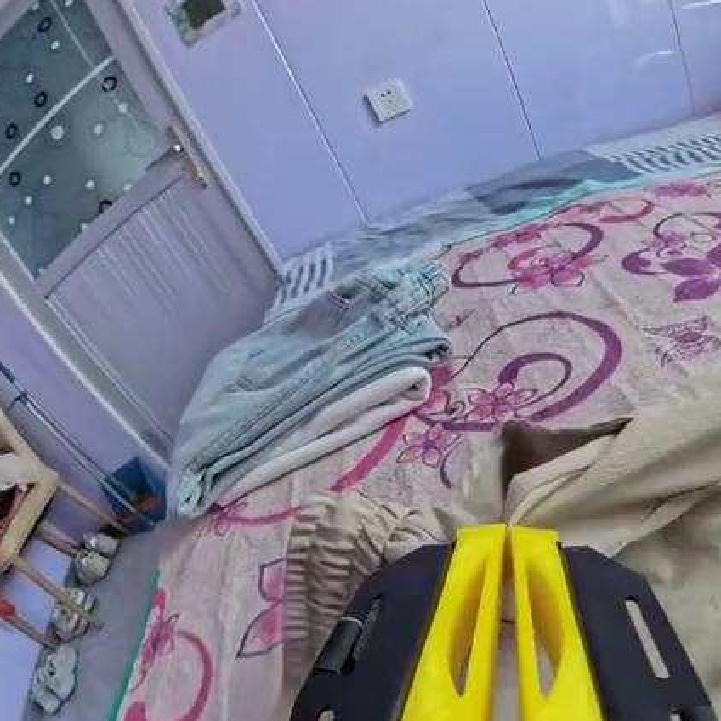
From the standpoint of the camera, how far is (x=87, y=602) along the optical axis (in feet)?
9.047

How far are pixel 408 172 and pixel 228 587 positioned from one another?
6.708 feet

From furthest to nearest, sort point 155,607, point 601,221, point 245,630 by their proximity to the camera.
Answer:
point 601,221 > point 155,607 > point 245,630

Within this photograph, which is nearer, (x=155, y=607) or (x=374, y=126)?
(x=155, y=607)

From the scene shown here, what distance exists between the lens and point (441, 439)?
731 millimetres

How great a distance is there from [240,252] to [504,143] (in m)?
1.341

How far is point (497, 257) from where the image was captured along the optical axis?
125.2 cm

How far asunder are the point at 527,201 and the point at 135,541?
306.9 cm

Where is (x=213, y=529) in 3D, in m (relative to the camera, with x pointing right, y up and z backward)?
(-0.268, -0.273, -0.805)

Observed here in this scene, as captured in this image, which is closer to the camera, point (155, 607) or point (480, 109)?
point (155, 607)

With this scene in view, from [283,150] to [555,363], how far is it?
1926mm

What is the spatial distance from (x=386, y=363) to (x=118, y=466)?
278.7cm

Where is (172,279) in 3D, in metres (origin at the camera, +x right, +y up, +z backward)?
(-0.993, 0.463, -2.565)

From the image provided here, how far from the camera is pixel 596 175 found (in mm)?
1588

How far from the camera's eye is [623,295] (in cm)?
83.0

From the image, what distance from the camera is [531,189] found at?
1.727 m

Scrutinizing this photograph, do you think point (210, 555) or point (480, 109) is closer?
point (210, 555)

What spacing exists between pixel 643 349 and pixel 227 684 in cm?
78.0

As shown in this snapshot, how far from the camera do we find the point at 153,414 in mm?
2919

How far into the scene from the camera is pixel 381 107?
7.021 ft

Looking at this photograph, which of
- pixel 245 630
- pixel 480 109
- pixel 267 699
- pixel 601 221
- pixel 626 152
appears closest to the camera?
pixel 267 699

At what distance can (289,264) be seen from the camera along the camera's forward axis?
2277 mm

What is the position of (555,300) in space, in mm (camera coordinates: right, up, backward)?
(374, 135, -918)
